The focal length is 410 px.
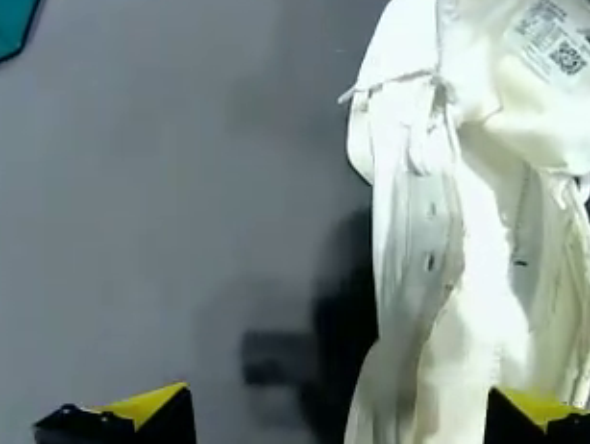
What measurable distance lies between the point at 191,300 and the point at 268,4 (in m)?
0.19

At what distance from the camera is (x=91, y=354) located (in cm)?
21.9

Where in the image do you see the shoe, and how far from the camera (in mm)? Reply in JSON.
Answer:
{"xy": [500, 229], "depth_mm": 180}

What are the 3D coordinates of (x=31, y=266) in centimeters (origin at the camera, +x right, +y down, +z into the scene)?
(-18.0, 2.6, 23.3)

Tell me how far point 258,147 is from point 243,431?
15.8 cm

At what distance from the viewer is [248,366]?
0.683ft

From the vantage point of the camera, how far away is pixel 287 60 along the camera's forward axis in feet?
0.77

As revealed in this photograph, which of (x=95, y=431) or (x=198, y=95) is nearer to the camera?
(x=95, y=431)

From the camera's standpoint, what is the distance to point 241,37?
0.24 metres

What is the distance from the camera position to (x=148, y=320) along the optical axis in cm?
21.8

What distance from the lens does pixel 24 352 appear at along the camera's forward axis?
224 millimetres

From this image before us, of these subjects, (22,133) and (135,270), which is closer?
(135,270)

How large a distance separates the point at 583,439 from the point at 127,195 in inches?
9.57

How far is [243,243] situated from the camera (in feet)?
0.72

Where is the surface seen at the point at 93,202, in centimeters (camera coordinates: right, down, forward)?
(-12.8, -1.3, 23.4)

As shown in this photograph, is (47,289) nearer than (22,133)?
Yes

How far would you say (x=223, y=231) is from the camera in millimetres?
222

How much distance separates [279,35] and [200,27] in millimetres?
56
